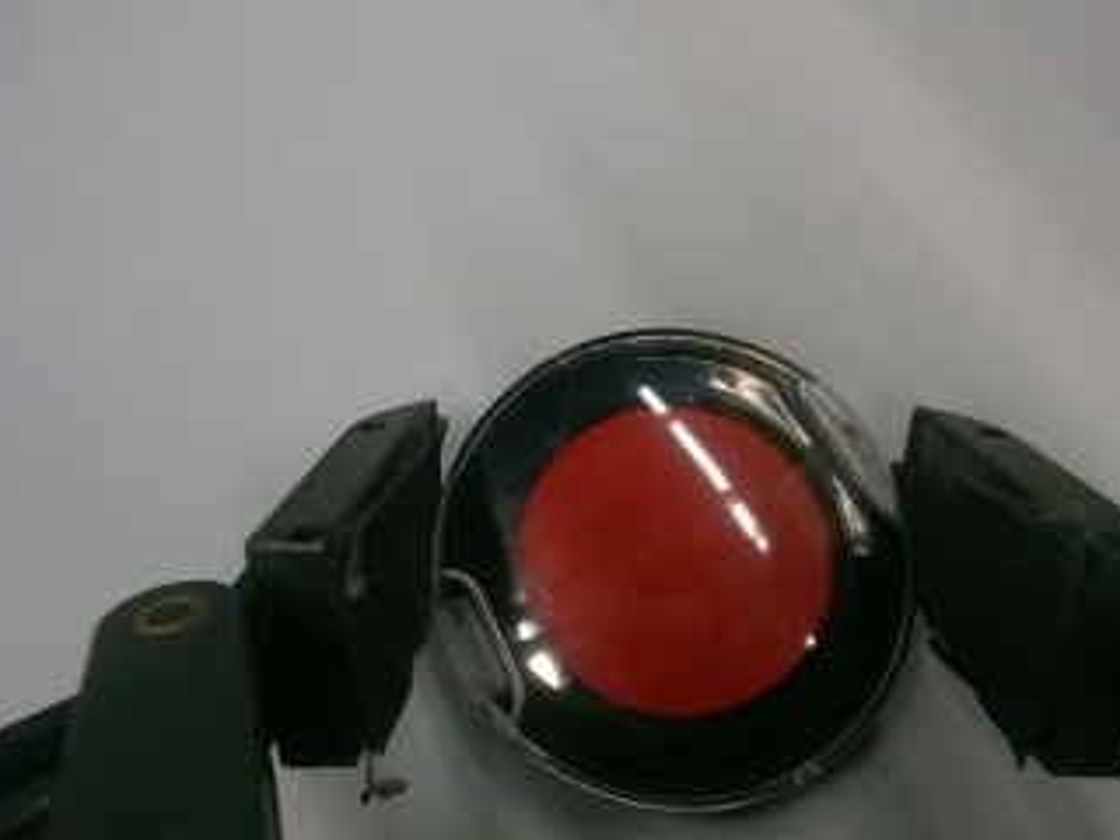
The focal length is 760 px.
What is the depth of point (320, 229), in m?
0.127
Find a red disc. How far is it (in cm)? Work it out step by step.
Pixel: (673, 519)
Opposite edges: (620, 415), (735, 704)
Apparent span = sqrt((735 - 620)^2 + (704 - 415)^2) = 311 px
True span ≈ 3.5 cm
Distance from the camera = focal length * true span / apparent span = 760 * 3.5 / 311 = 8.6 cm
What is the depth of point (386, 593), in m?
0.075
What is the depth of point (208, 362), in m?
0.117
